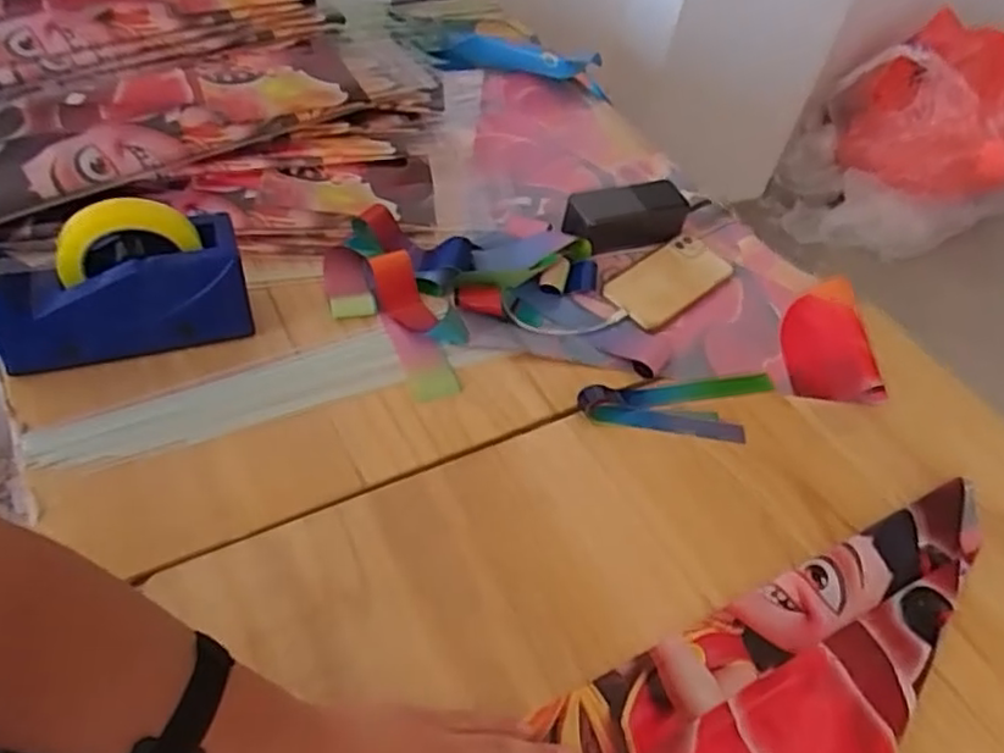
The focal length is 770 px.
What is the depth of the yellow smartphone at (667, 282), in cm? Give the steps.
Opposite edges: (623, 312), (710, 248)
True span parallel to the image plane ≈ 11.5 cm
Span in the image = √((710 - 623)² + (312 - 248)²) = 108 px
Distance from the camera = focal length × true span / span in the image = 770 × 11.5 / 108 = 82.0 cm
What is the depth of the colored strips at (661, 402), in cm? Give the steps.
Opposite edges: (578, 402), (772, 390)
True span parallel to the image plane ≈ 18.1 cm
Span in the image = √((772 - 578)² + (402 - 390)²) = 194 px
Distance from the camera = focal length × true span / span in the image = 770 × 18.1 / 194 = 71.8 cm
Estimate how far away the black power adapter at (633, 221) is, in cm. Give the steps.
Opposite edges: (561, 227), (690, 207)
True span parallel to the image plane ≈ 14.5 cm
Span in the image = √((690 - 561)² + (227 - 207)²) = 131 px
Distance from the camera = focal length × true span / span in the image = 770 × 14.5 / 131 = 85.2 cm
